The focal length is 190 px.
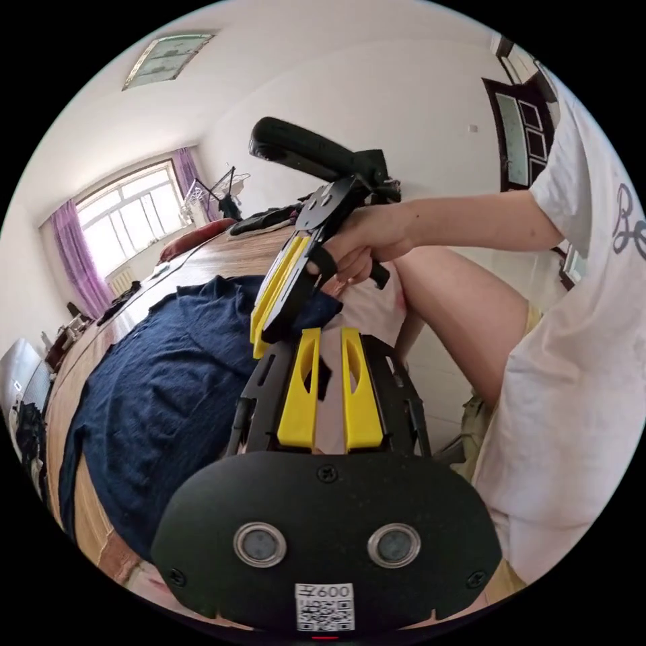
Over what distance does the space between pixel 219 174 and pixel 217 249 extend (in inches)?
158.20

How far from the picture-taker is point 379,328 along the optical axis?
0.389m

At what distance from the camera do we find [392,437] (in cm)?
6.2

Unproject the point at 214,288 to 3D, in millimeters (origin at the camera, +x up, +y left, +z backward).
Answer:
(125, 350, -535)

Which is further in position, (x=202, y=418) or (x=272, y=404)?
(x=202, y=418)

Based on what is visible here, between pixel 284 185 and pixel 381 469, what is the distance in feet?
13.380

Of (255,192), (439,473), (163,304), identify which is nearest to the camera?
(439,473)

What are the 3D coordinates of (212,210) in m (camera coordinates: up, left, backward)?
(2.519, 2.399, -3.193)

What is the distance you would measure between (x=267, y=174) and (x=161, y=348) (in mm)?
3971

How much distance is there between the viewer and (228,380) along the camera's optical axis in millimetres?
265

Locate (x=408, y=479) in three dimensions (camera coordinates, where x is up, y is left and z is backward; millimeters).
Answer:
(-46, -25, -43)

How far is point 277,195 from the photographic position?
316.9 cm

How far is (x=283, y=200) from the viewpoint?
321.2cm

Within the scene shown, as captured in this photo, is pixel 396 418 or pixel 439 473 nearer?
pixel 439 473

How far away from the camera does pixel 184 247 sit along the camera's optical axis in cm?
138.4

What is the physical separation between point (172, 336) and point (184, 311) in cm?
13.4

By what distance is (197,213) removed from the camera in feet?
9.444

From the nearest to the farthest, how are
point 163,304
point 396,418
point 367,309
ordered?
point 396,418 < point 367,309 < point 163,304

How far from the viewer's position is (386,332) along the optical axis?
39.9cm

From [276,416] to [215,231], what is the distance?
2.094 metres

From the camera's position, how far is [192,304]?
1.705 feet

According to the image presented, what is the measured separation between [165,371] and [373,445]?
0.423 m

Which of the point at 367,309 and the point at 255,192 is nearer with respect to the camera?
the point at 367,309
